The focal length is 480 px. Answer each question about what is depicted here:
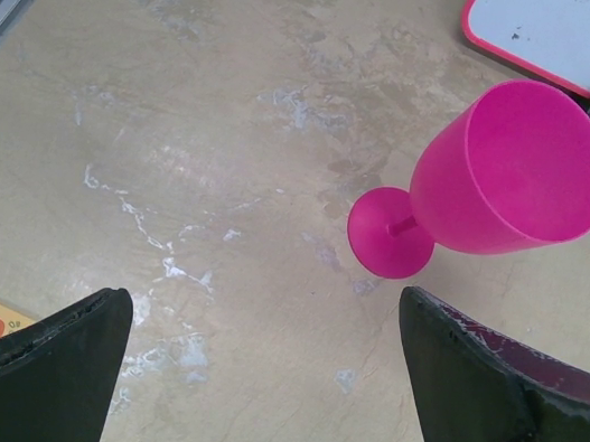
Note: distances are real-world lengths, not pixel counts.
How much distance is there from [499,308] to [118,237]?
0.303m

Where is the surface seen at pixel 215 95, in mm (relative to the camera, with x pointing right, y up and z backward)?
(-63, 99, -379)

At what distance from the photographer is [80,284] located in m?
0.322

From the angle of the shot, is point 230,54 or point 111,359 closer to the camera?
point 111,359

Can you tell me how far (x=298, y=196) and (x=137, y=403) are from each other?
0.185 m

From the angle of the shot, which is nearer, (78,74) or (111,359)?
(111,359)

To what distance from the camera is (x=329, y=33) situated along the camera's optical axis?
1.375 feet

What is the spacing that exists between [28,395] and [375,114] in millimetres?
364

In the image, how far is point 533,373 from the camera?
8.1 centimetres

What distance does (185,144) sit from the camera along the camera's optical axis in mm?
363

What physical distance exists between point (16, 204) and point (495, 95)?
0.308m

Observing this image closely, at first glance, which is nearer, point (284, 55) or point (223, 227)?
point (223, 227)

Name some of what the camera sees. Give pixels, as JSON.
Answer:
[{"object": "pink glass", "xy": [500, 174]}]

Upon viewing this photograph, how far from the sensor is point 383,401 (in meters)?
0.352

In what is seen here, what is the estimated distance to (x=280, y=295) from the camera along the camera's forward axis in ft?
1.158

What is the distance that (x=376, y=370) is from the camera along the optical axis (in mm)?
356

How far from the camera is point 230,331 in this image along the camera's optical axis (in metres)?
0.339

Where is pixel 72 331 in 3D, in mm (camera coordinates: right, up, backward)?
(-50, -25, -106)
